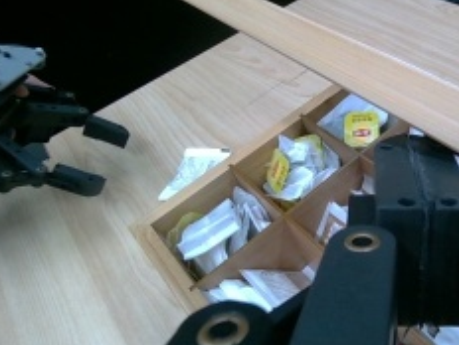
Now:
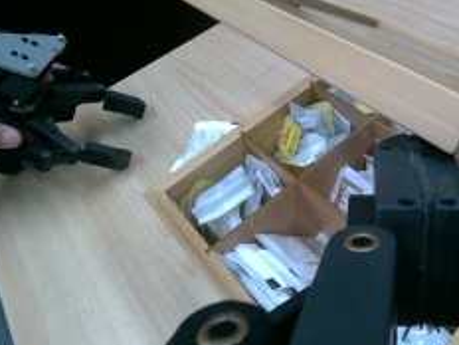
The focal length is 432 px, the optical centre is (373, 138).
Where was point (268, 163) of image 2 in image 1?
[255, 197]
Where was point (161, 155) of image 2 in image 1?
[149, 185]
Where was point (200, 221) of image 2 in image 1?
[186, 256]
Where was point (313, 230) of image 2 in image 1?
[299, 264]
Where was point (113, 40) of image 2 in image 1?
[107, 57]
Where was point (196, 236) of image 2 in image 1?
[181, 272]
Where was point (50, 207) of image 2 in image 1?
[35, 233]
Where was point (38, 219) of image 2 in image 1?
[22, 245]
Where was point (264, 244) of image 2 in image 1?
[248, 281]
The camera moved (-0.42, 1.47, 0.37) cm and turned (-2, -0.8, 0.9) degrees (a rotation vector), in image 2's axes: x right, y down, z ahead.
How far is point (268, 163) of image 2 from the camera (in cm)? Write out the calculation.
Match in image 1: (255, 197)
Lens distortion: small
Without the rotation = (255, 197) rotated by (2, 0.8, -0.9) degrees = (263, 183)
Disparity in y = 183 - 163 = 20 px
Pixels from centre = 183 - 138 = 45 px
Depth = (focal length × move down - pixels from centre × move ahead) / disparity = (432 × 1.47 - 45 × 0.37) / 20 = (635.04 - 16.65) / 20 = 618.39 / 20 = 30.9 cm
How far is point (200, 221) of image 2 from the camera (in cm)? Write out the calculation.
Match in image 1: (186, 256)
Lens distortion: small
Without the rotation = (186, 256) rotated by (2, 0.8, -0.9) degrees = (196, 242)
Disparity in y = 242 - 221 = 21 px
Pixels from centre = 242 - 138 = 104 px
Depth = (focal length × move down - pixels from centre × move ahead) / disparity = (432 × 1.47 - 104 × 0.37) / 21 = (635.04 - 38.48) / 21 = 596.56 / 21 = 28.4 cm
